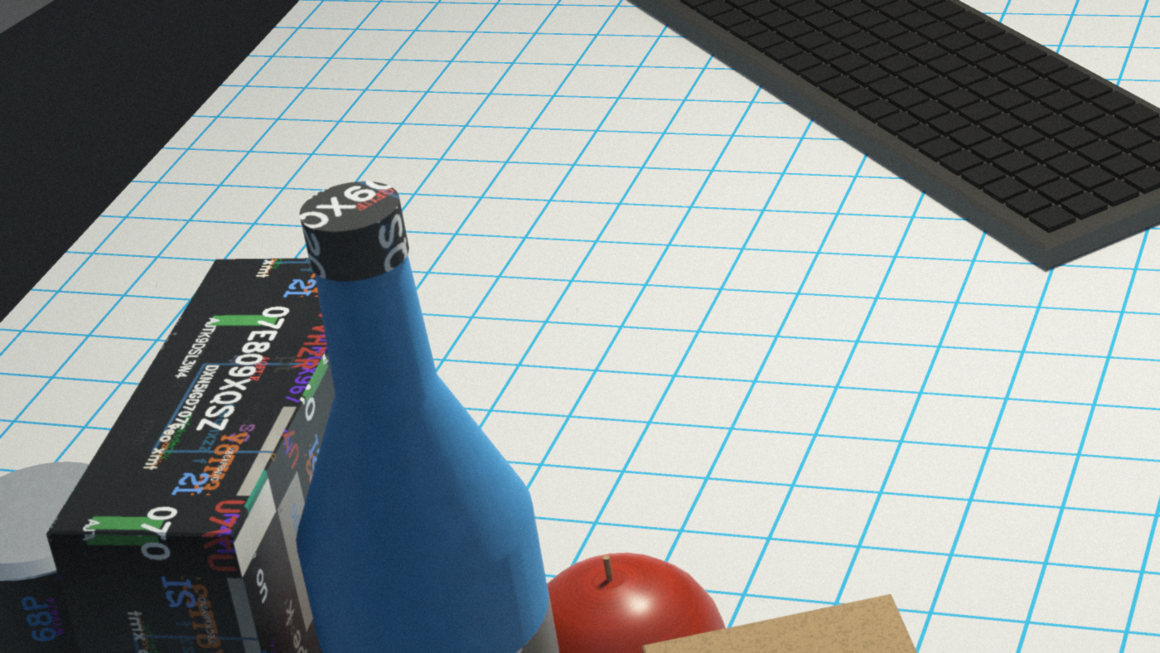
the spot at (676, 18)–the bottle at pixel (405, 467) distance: 0.79 m
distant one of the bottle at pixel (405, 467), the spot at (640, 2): The spot at (640, 2)
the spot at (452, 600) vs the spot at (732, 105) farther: The spot at (732, 105)
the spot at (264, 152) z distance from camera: 1.50 m
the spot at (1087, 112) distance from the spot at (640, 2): 0.32 m
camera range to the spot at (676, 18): 1.56 m
